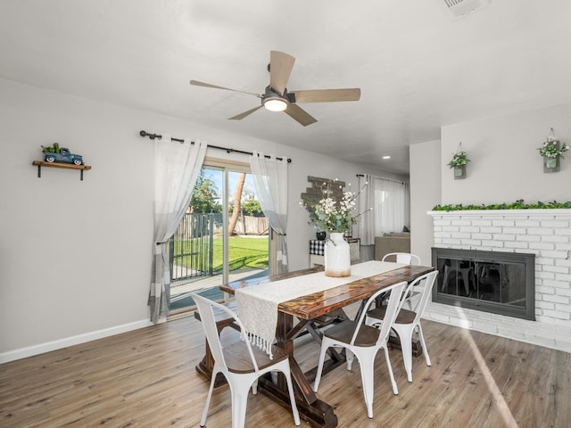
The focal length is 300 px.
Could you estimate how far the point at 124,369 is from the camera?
2613mm

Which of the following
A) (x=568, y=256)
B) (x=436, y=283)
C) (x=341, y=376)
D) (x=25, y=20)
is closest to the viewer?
(x=25, y=20)

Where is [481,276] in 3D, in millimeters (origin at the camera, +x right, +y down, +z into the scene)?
(2463, 791, 3809)

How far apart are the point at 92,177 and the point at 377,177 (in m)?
6.31

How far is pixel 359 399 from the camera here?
2.15 meters

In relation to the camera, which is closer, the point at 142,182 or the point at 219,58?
the point at 219,58

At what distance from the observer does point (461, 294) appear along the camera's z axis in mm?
3916

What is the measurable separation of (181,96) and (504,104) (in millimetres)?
3506

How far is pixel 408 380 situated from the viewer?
2.39m

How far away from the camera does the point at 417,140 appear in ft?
16.1

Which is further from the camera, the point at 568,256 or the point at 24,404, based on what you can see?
the point at 568,256

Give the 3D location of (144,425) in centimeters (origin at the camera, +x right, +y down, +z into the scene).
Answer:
(-89, 134, 191)

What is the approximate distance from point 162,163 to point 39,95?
1284 mm

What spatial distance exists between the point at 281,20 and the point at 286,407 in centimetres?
252

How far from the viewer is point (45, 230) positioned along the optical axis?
2953 millimetres

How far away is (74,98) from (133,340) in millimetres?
2593

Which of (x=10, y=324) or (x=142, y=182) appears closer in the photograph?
(x=10, y=324)

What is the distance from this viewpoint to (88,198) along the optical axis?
3205 millimetres

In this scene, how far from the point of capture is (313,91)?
2150 millimetres

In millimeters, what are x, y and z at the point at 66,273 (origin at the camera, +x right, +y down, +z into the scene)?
(-2221, 602, 3070)

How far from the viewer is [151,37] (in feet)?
6.86

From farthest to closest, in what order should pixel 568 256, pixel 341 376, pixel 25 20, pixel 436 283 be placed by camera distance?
pixel 436 283, pixel 568 256, pixel 341 376, pixel 25 20

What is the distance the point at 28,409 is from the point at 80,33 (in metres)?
2.60
